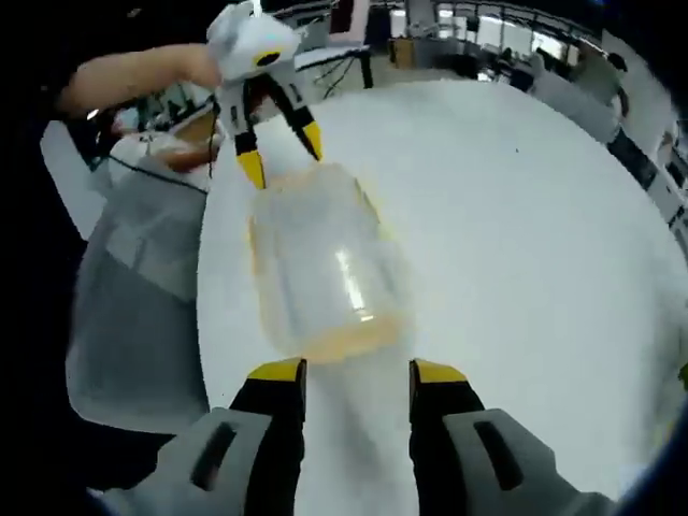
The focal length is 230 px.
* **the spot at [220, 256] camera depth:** 28.9 centimeters.
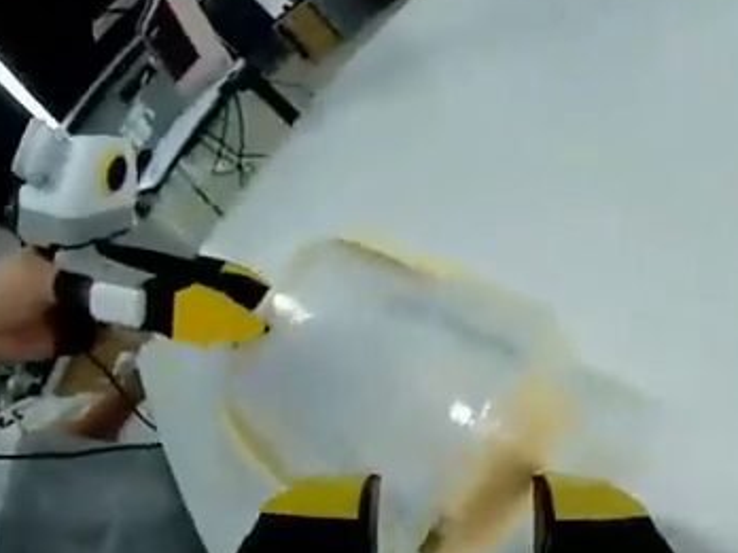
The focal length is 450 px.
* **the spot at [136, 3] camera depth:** 428.0 centimeters.
